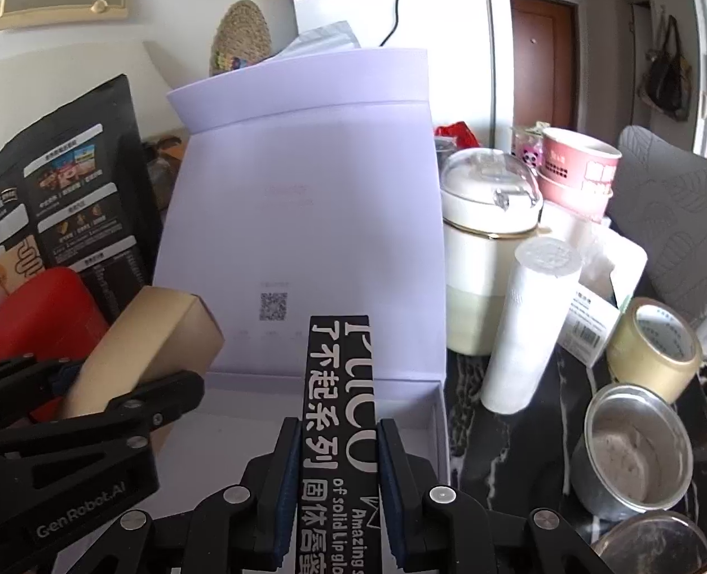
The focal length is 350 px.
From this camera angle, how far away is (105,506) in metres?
0.06

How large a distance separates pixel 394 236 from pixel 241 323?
0.386 ft

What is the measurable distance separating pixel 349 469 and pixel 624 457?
0.23 metres

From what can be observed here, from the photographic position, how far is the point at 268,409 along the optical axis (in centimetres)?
23.6

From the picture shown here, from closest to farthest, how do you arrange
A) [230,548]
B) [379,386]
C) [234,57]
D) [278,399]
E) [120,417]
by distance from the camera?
[230,548] → [120,417] → [379,386] → [278,399] → [234,57]

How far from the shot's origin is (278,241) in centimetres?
23.8

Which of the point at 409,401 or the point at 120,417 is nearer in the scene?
the point at 120,417

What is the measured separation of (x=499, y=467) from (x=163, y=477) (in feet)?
0.82

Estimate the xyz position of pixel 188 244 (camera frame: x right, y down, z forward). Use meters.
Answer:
(-0.129, -0.037, 0.251)

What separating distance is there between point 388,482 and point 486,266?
7.05 inches

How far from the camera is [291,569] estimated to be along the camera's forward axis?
0.15 metres

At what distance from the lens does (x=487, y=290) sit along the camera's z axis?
234 millimetres

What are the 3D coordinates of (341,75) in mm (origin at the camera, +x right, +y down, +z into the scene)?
(-8, -173, 244)

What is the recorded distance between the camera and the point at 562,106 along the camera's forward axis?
2.70 m

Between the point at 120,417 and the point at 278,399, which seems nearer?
the point at 120,417

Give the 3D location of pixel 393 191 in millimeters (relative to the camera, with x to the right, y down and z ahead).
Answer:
(28, -67, 236)

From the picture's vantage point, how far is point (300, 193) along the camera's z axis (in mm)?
247

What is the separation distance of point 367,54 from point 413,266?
0.17m

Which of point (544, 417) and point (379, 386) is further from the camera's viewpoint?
point (544, 417)

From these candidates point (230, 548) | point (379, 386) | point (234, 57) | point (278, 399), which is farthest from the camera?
point (234, 57)

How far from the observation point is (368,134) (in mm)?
255

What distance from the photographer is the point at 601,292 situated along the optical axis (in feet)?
0.79

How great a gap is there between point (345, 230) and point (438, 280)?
0.07 m
